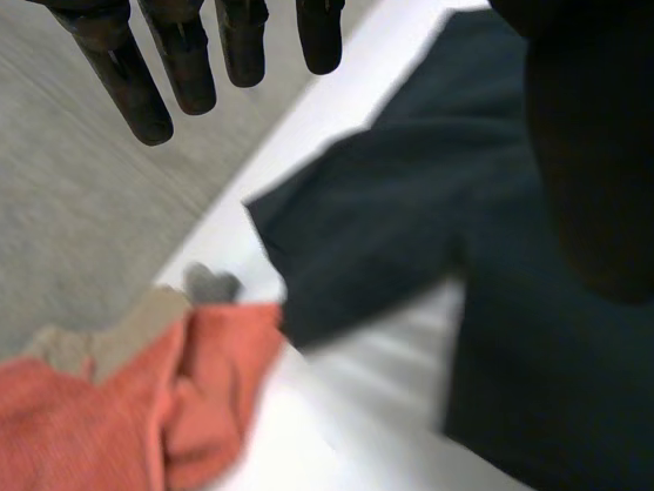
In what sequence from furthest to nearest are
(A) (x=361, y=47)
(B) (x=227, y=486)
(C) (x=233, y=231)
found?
(A) (x=361, y=47) > (C) (x=233, y=231) > (B) (x=227, y=486)

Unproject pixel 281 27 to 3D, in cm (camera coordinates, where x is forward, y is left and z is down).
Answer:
(79.2, 7.9, -37.5)

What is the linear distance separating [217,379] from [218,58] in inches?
22.03

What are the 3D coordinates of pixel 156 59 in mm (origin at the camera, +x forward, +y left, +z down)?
(685, 252, -276)

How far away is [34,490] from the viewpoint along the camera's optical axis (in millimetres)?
297

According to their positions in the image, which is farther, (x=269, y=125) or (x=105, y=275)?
(x=269, y=125)

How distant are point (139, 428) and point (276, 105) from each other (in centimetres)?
60.9

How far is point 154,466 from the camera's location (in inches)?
12.04

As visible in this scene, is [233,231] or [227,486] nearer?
[227,486]

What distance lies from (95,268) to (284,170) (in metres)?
0.313

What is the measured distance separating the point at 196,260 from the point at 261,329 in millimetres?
287

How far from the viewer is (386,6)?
827 mm

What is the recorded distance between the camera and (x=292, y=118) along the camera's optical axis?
0.772 meters

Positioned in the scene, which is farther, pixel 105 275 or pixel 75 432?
pixel 105 275

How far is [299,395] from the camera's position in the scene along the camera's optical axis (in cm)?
32.6

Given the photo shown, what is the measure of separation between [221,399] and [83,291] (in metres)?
0.435

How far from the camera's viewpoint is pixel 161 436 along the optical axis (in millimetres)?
318

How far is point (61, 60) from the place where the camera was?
0.623 metres

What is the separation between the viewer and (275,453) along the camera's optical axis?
1.001 ft

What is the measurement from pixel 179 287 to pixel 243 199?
15.5 centimetres

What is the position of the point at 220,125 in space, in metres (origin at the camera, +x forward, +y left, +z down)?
(0.752, 0.173, -0.196)

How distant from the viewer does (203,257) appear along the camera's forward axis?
632 millimetres

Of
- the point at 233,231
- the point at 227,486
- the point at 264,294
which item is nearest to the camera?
the point at 227,486
